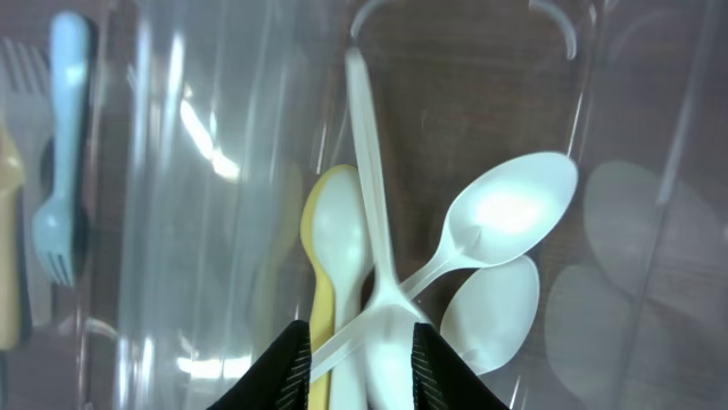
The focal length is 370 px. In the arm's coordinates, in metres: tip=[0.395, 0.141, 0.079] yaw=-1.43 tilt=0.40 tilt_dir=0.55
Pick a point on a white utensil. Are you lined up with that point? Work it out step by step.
White utensil: at (489, 317)
Spot straight below the gripper: (389, 267)
Error right in the picture ≈ 0.046 m
Error up in the picture ≈ -0.021 m
Picture right, in the arm's axes = (cos(yaw), sin(yaw)) = (cos(-1.43), sin(-1.43)) = (0.140, -0.990)
Picture up, in the arm's axes = (-sin(yaw), cos(yaw)) = (0.990, 0.140)
Move = error right × picture right + error up × picture up = 0.046 × (0.140, -0.990) + (-0.021) × (0.990, 0.140) = (-0.014, -0.048) m
Goal = tip + move = (0.395, 0.141) + (-0.014, -0.048) = (0.381, 0.093) m
Length of the move = √((-0.014)² + (-0.048)²) = 0.050 m
Lined up (within 0.02 m)? 0.050 ≥ 0.02, so no
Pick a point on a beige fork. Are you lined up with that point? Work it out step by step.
Beige fork: at (24, 67)
Spot straight below the gripper: (389, 267)
Error right in the picture ≈ -0.220 m
Error up in the picture ≈ 0.106 m
Picture right, in the arm's axes = (cos(yaw), sin(yaw)) = (cos(-1.43), sin(-1.43)) = (0.140, -0.990)
Picture up, in the arm's axes = (-sin(yaw), cos(yaw)) = (0.990, 0.140)
Move = error right × picture right + error up × picture up = -0.220 × (0.140, -0.990) + 0.106 × (0.990, 0.140) = (0.074, 0.233) m
Goal = tip + move = (0.395, 0.141) + (0.074, 0.233) = (0.469, 0.374) m
Length of the move = √(0.074² + 0.233²) = 0.244 m
Lined up (within 0.02 m)? 0.244 ≥ 0.02, so no
